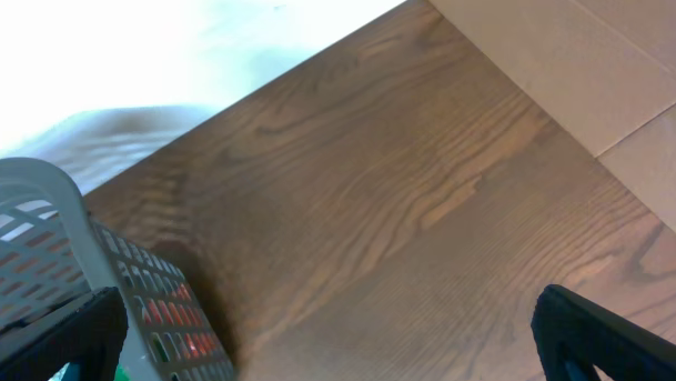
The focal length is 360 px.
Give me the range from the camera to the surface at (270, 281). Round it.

51 cm.

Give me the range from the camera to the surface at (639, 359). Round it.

6 cm.

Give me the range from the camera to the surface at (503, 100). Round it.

58 cm.

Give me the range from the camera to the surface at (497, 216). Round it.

52 cm.

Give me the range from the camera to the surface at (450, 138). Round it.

56 cm.

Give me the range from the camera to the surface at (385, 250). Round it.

51 cm.

